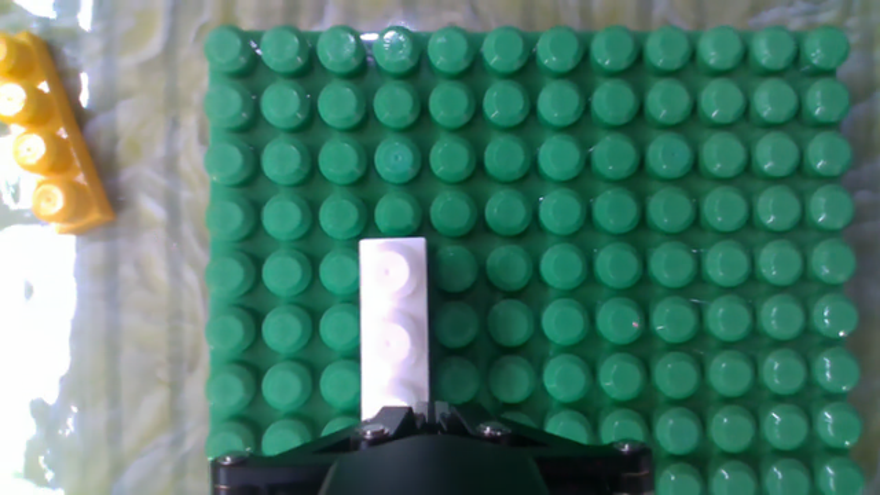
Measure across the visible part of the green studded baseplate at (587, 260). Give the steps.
Actual span ≈ 36.8 cm
Endpoints: (210, 259), (853, 261)
Span in pixels = √((853 − 210)² + (261 − 259)²) = 643 px
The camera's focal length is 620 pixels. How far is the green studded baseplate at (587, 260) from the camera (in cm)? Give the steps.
Distance = focal length × actual span / span in pixels = 620 × 36.8 / 643 = 35.5 cm
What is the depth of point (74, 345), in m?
0.399
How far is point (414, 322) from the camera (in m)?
0.283
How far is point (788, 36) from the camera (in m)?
0.363
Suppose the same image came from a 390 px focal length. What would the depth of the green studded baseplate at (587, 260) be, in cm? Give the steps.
Distance = focal length × actual span / span in pixels = 390 × 36.8 / 643 = 22.3 cm
